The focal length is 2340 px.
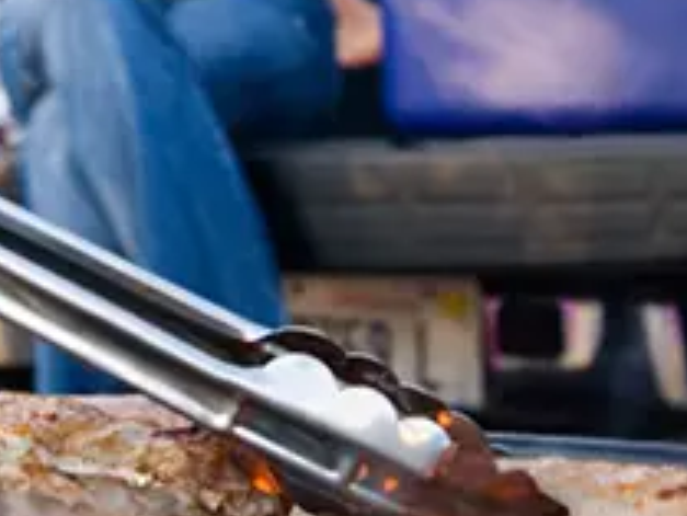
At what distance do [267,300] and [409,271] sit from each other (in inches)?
16.0

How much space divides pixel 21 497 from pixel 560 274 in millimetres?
3125

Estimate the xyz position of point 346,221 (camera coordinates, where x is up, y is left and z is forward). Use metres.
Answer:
(0.07, 0.00, 4.64)

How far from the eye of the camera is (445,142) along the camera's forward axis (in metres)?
4.76

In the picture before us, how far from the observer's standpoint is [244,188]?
4436 mm

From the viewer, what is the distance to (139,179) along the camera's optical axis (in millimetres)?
4313

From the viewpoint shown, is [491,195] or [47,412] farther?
[491,195]

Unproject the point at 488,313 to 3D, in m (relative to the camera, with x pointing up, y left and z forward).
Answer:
(-0.11, -0.29, 4.85)

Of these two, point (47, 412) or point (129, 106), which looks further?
point (129, 106)

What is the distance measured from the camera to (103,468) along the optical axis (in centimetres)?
179

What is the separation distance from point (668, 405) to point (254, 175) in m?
1.06

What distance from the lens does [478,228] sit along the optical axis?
15.0 ft

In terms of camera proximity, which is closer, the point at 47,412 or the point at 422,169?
the point at 47,412

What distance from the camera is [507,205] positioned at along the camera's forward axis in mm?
4534

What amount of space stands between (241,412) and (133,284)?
14cm

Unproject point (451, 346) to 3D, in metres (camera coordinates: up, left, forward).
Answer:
(-0.18, -0.22, 4.79)

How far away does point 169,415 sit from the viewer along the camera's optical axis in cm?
193

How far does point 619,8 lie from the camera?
178 inches

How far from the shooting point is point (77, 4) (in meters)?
4.34

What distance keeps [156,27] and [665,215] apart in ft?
3.32

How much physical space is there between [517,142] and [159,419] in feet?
8.99
